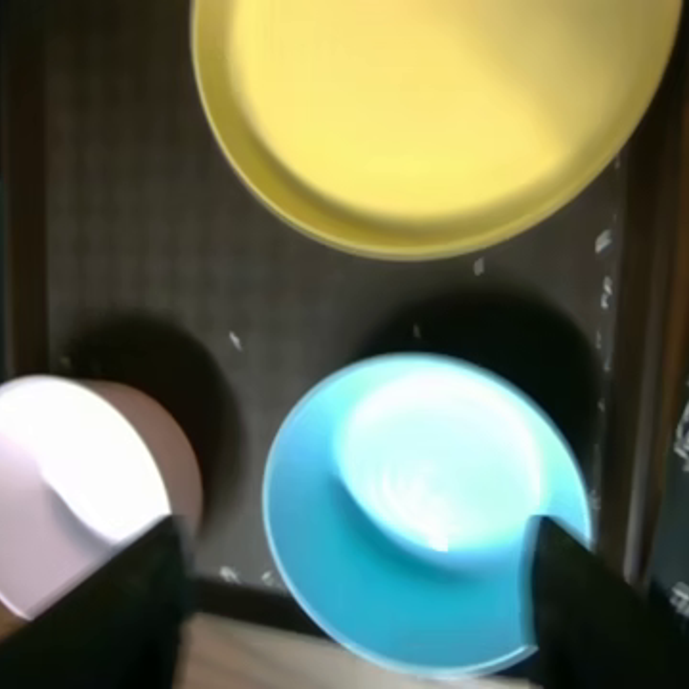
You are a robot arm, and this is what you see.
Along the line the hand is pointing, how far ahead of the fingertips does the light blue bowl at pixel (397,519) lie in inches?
5.7 inches
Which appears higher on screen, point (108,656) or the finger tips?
the finger tips
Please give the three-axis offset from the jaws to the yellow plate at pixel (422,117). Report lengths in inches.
1.1 inches to the right / 1.9 inches up / 7.8 inches forward
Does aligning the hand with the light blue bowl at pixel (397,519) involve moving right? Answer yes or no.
yes
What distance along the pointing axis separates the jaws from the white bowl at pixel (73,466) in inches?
7.7 inches
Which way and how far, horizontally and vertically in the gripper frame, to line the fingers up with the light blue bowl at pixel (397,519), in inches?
0.8 inches to the right / 4.5 inches down
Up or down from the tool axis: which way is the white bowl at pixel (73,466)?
down
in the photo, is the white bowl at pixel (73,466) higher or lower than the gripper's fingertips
higher
